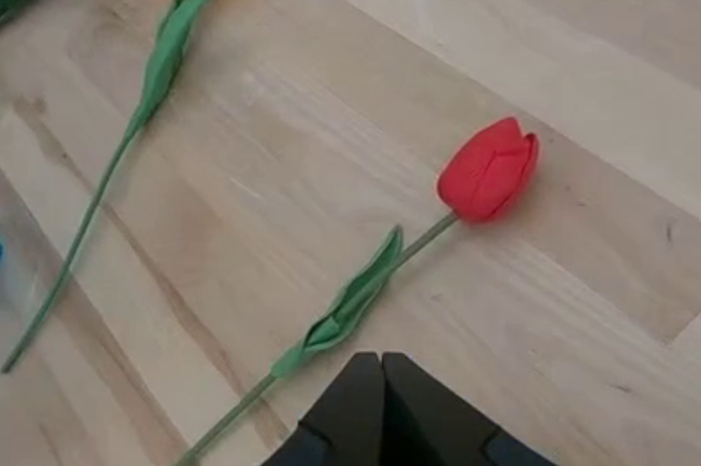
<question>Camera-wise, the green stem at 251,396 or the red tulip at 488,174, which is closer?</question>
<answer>the red tulip</answer>
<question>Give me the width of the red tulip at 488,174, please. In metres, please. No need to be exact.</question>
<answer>0.03 metres</answer>
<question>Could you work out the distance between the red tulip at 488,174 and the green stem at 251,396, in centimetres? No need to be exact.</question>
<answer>15 centimetres</answer>
